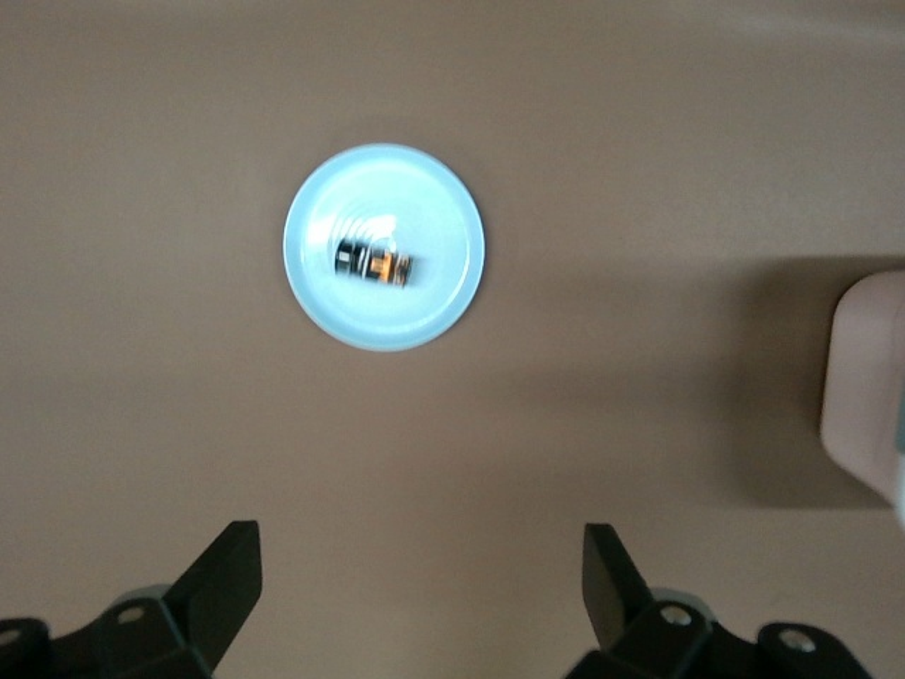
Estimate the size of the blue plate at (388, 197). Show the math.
Real size ≈ 18.8 cm
Edges: (384, 144), (384, 350)
Apparent size = 350 − 144 = 206 px
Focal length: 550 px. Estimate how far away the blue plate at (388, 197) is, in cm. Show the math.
Distance = focal length × real size / apparent size = 550 × 18.8 / 206 = 50.2 cm
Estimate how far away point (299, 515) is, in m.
0.566
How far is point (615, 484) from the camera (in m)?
0.559
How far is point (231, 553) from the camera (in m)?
0.131
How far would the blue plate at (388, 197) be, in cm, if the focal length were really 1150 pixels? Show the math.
Distance = focal length × real size / apparent size = 1150 × 18.8 / 206 = 105.0 cm
